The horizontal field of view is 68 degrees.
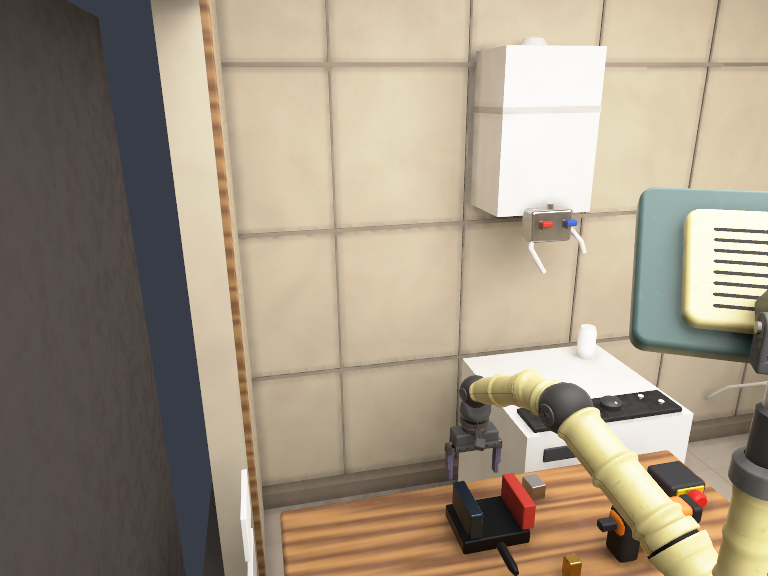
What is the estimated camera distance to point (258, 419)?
258.7 centimetres

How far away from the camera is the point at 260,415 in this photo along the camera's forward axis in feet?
8.475

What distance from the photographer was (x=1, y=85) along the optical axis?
27.83 inches

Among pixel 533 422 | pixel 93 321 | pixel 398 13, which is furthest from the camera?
pixel 398 13

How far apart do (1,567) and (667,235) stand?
80.1 centimetres

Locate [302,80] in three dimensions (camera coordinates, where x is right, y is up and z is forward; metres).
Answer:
(-0.313, 0.797, 2.179)

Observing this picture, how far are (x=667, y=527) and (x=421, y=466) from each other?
6.761 feet

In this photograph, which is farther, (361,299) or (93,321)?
(361,299)

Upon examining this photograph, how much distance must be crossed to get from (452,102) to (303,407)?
1495mm

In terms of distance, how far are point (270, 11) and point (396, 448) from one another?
200.4 centimetres

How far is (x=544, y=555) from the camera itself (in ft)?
4.111

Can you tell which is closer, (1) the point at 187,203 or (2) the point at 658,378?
(1) the point at 187,203

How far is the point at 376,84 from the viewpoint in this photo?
2244mm

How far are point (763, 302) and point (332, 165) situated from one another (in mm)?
1923

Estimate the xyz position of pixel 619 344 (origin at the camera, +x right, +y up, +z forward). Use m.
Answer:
(1.206, -0.289, 2.907)

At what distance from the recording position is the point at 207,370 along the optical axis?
151.0 centimetres

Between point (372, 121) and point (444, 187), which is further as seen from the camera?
point (444, 187)

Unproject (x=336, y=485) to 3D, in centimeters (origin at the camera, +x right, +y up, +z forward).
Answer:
(-22.7, -94.3, 270.9)

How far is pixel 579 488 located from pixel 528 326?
134.4 cm

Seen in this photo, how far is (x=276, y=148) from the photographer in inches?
88.02

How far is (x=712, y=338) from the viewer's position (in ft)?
1.858

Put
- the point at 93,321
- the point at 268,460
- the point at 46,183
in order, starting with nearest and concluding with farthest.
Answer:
the point at 46,183 < the point at 93,321 < the point at 268,460

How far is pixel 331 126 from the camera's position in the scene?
2246mm
